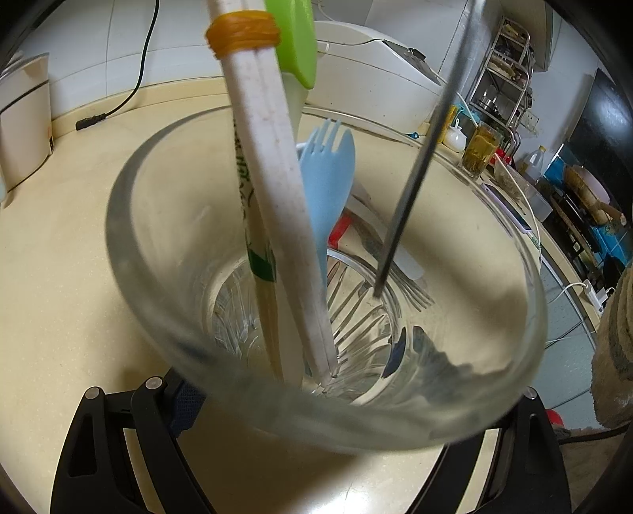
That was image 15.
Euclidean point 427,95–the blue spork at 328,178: 44.3 centimetres
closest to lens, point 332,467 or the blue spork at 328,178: the blue spork at 328,178
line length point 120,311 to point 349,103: 43.9 centimetres
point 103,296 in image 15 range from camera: 11.3 centimetres
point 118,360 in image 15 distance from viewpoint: 9.6 centimetres
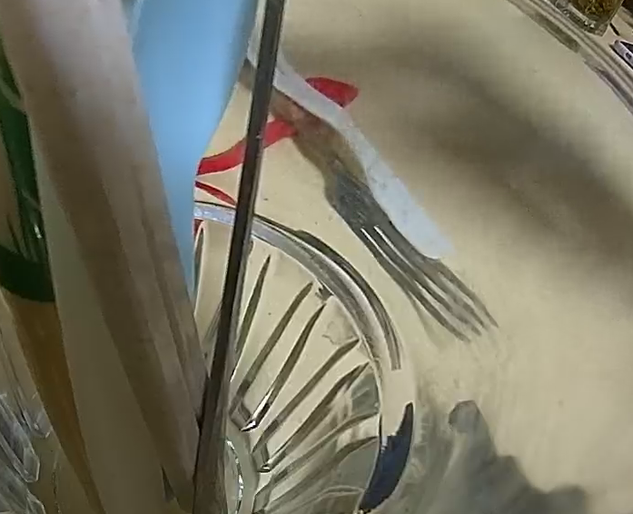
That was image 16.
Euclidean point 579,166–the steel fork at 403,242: 15.2 centimetres
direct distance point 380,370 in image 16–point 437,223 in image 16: 7.1 centimetres
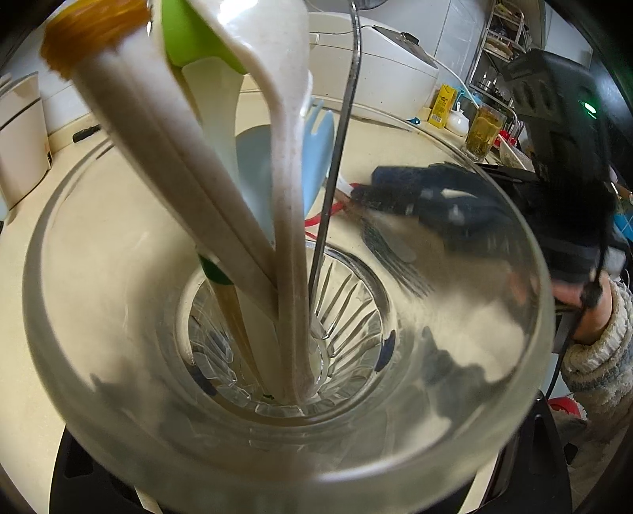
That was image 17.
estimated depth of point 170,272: 14.1 centimetres
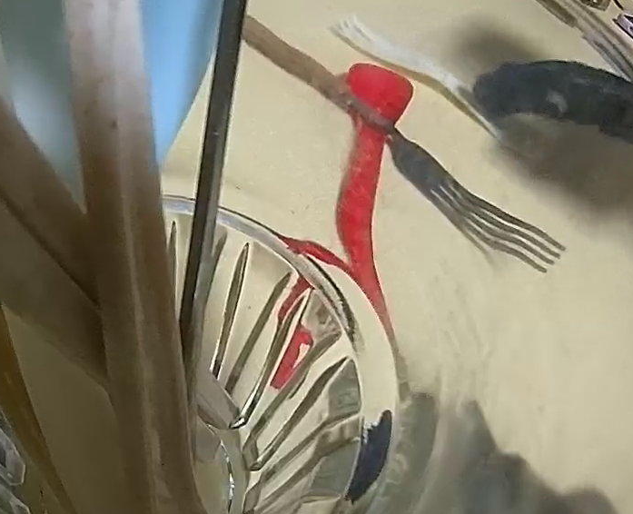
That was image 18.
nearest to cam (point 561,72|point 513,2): point 561,72
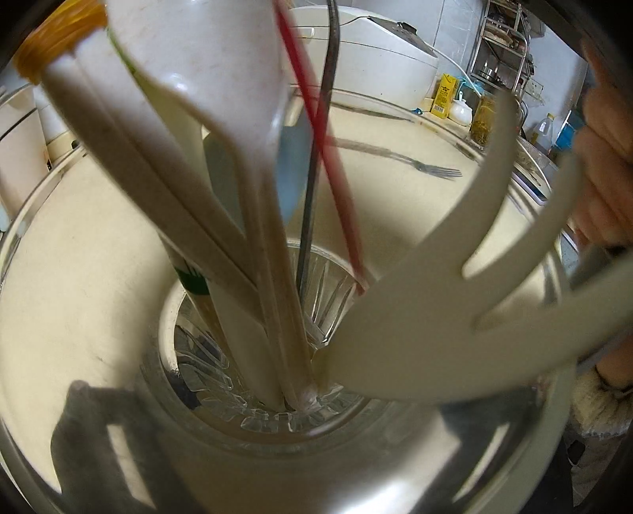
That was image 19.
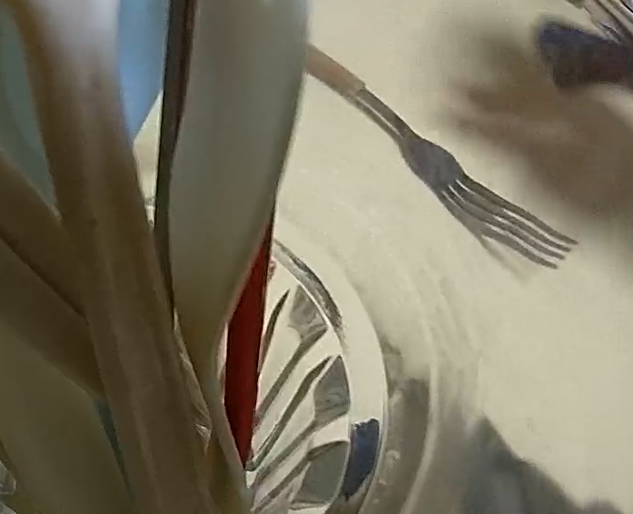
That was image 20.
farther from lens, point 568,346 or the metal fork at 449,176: the metal fork at 449,176
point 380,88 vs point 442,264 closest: point 442,264
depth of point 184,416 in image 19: 9.2 centimetres
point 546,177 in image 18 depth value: 23.4 centimetres
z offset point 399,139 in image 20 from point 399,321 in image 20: 5.2 centimetres
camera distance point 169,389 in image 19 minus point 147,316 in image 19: -2.2 centimetres
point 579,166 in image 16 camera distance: 28.1 centimetres
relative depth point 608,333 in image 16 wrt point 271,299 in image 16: 4.2 centimetres
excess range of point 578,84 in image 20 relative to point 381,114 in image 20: 7.1 centimetres
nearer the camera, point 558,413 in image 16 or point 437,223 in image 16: point 558,413 in image 16
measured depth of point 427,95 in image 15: 32.7 centimetres
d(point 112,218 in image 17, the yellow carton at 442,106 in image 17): 73.3 centimetres
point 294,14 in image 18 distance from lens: 26.6 centimetres
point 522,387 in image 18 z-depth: 15.9 centimetres
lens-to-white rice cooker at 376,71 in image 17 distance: 28.6 centimetres
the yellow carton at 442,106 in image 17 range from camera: 48.1 centimetres
